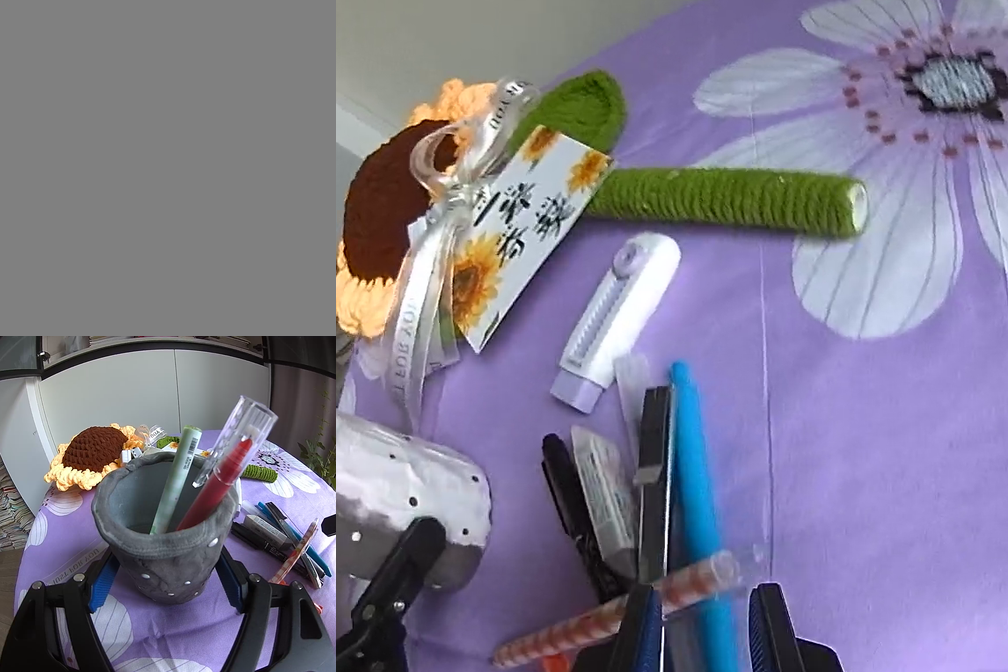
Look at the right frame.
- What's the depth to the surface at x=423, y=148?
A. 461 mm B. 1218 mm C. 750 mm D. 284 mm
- D. 284 mm
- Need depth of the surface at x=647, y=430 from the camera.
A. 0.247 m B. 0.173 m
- B. 0.173 m
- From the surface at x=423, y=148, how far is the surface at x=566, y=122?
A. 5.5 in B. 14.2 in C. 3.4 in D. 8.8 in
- C. 3.4 in
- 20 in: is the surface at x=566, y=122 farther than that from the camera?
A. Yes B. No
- B. No
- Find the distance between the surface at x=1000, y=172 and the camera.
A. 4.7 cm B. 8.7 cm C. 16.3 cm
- C. 16.3 cm
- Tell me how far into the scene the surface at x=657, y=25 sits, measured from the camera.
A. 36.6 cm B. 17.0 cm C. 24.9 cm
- A. 36.6 cm
